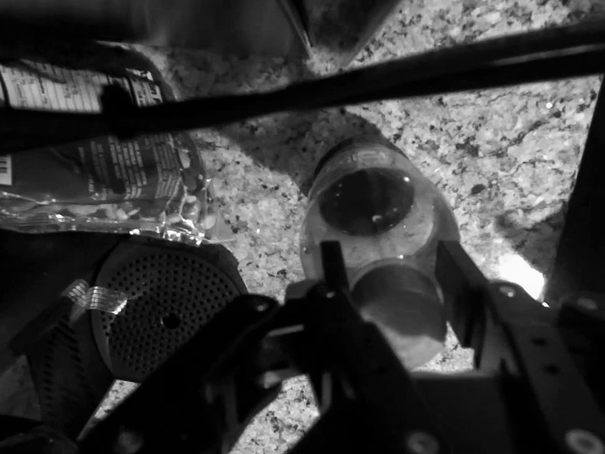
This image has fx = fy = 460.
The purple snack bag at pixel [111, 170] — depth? around 272 mm
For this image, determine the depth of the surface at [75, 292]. around 315 mm
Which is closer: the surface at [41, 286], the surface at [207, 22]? the surface at [41, 286]
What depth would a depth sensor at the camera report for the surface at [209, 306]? around 348 mm
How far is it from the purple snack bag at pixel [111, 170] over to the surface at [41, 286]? around 76 mm
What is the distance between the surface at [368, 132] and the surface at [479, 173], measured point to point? around 89 mm
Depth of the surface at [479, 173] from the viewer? around 342 mm
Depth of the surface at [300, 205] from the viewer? around 356 mm
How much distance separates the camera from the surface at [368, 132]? around 339 mm
